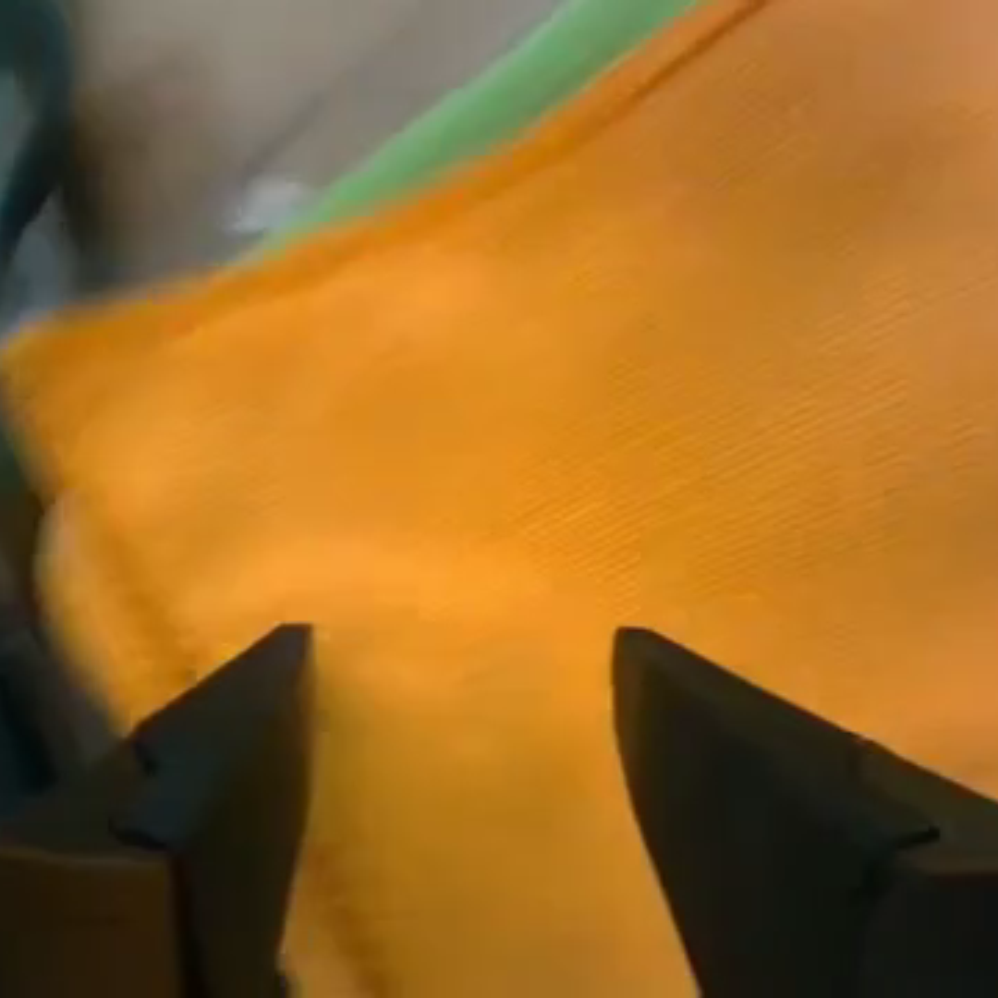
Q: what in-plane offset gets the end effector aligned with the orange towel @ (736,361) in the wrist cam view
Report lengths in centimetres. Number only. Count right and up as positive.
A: (+5, +3)
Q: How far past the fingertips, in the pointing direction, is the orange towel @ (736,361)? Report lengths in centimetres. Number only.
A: 5
